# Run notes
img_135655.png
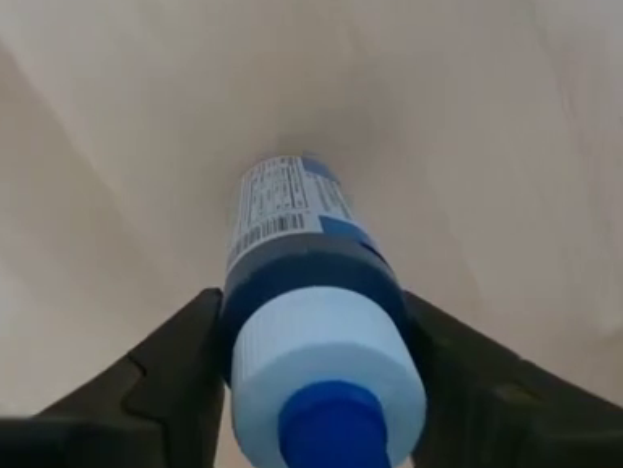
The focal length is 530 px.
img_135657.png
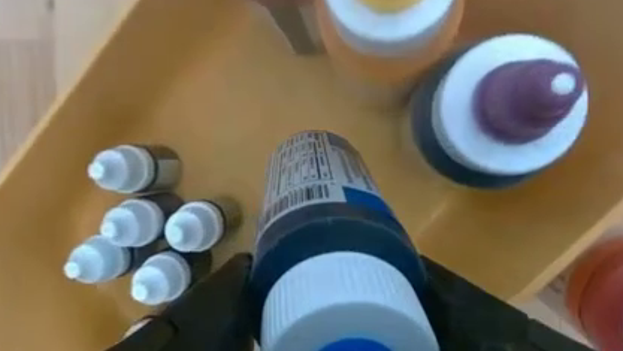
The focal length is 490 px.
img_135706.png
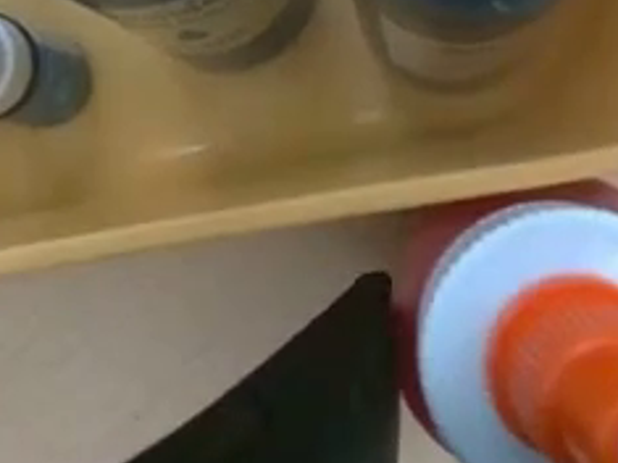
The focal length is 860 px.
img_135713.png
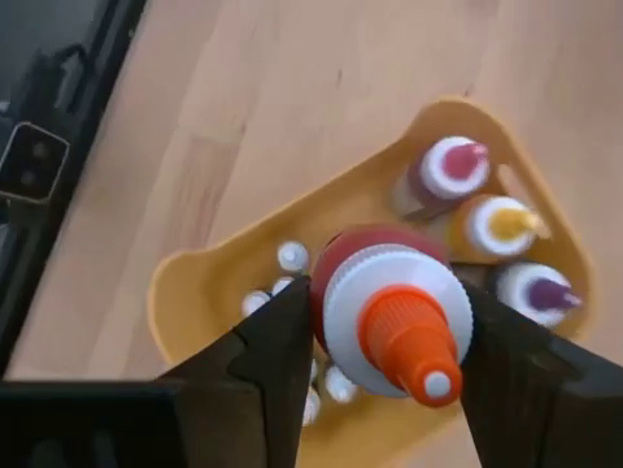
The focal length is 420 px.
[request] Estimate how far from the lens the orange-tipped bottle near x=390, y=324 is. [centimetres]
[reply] around 6.8 centimetres
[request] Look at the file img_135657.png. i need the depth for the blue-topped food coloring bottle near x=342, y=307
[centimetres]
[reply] around 6.7 centimetres
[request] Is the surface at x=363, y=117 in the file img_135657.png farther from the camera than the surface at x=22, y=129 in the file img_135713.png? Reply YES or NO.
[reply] NO
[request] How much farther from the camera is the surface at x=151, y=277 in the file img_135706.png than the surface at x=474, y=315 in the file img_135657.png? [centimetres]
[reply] 9.3 centimetres
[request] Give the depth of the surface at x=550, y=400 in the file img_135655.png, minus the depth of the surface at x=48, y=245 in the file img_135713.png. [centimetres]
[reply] -21.9 centimetres
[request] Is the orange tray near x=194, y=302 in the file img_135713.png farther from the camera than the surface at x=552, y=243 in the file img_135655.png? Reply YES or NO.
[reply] YES
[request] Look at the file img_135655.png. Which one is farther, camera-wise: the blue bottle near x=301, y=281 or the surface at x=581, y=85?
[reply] the surface at x=581, y=85
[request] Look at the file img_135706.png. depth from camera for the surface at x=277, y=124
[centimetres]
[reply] around 16.4 centimetres
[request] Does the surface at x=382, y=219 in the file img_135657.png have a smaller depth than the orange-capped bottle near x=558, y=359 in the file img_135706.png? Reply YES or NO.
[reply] NO
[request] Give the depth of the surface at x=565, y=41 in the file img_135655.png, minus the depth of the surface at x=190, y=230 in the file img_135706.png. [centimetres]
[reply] 7.0 centimetres
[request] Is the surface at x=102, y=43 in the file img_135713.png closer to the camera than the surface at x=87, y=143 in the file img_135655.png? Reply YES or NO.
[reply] NO
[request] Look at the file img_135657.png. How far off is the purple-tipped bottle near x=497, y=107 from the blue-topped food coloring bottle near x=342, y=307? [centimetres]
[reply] around 5.0 centimetres
